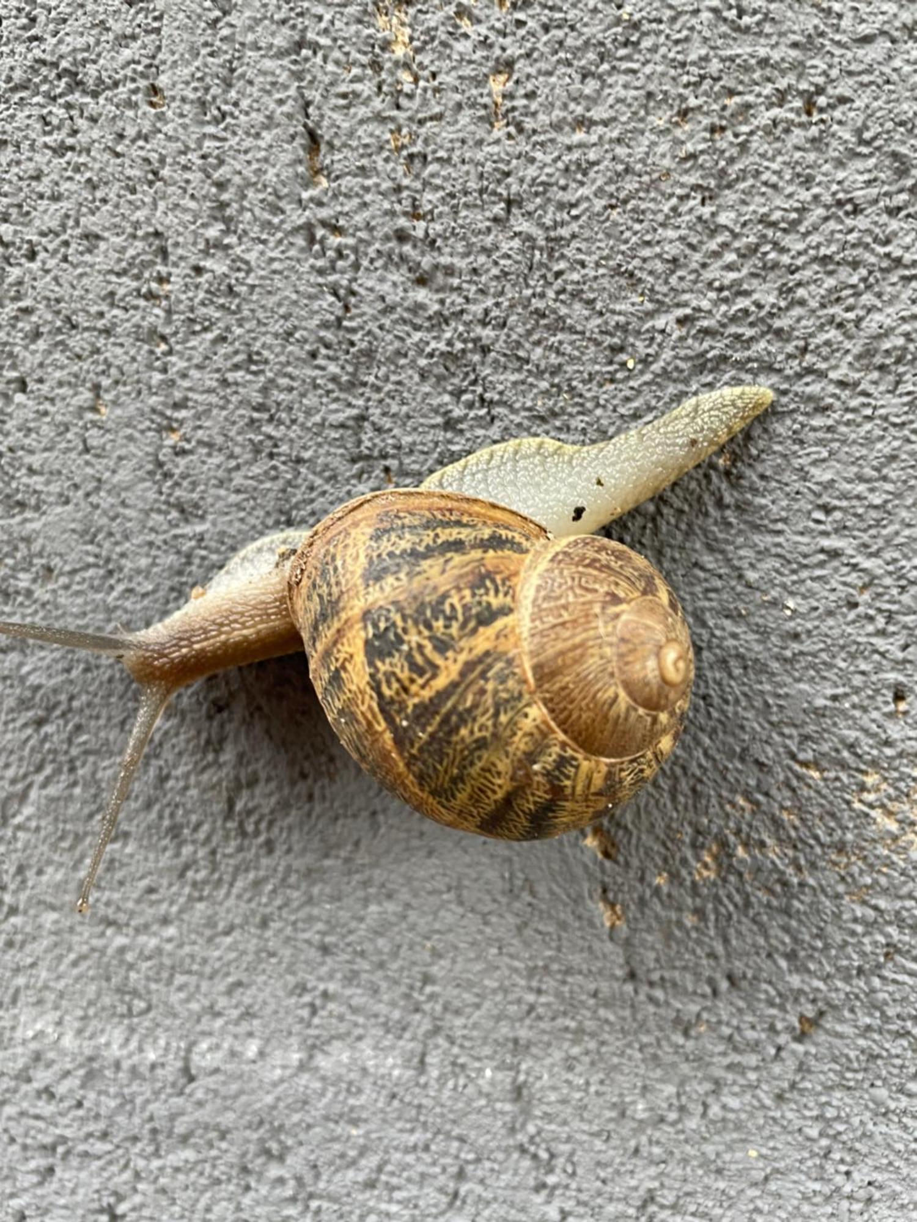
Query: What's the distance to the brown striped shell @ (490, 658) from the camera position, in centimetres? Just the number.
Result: 9
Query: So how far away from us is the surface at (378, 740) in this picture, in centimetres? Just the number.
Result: 9
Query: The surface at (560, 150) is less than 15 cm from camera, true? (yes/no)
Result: Yes.
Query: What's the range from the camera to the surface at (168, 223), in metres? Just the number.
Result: 0.12
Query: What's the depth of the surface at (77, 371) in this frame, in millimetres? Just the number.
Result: 118
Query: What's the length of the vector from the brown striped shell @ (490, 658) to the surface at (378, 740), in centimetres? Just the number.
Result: 1
